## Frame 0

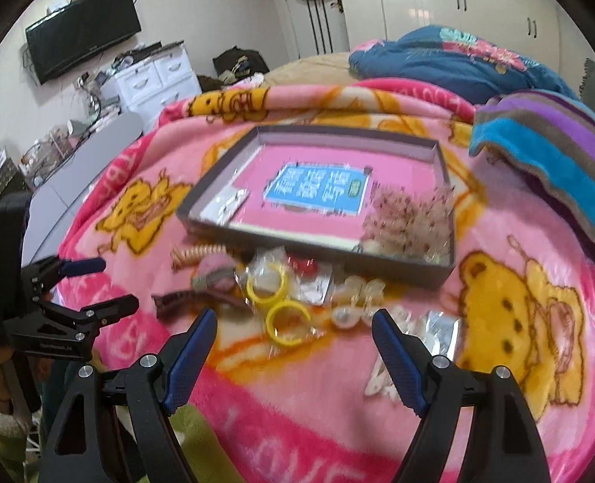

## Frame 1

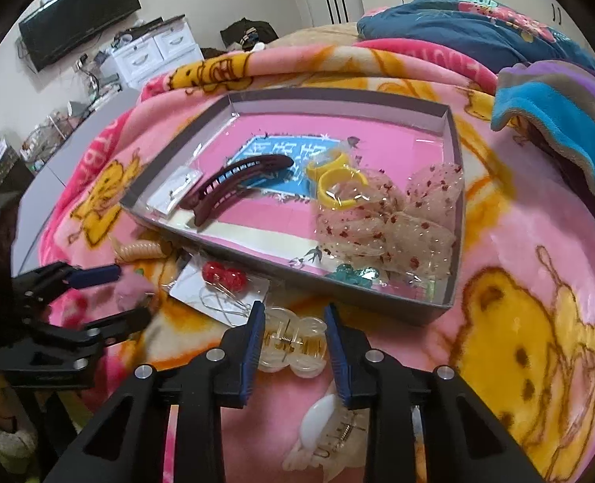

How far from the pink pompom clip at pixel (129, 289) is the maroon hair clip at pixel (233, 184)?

Roughly 12.7 cm

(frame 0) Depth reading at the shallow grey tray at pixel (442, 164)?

Roughly 26.6 cm

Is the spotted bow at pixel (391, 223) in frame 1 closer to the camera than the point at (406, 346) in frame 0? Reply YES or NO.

NO

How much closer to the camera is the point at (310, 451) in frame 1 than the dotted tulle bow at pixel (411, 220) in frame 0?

13.5 cm

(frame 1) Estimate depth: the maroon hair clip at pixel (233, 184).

Roughly 20.7 cm

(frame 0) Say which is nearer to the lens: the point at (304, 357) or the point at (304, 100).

The point at (304, 357)

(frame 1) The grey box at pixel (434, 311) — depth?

Roughly 10.5 cm

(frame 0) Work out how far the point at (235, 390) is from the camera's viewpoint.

Roughly 16.5 cm

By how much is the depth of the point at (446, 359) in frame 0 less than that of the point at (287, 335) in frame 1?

5.7 cm

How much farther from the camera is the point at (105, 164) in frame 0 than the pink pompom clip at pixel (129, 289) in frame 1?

73.4 cm

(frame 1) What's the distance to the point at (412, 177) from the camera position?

Roughly 19.3 cm

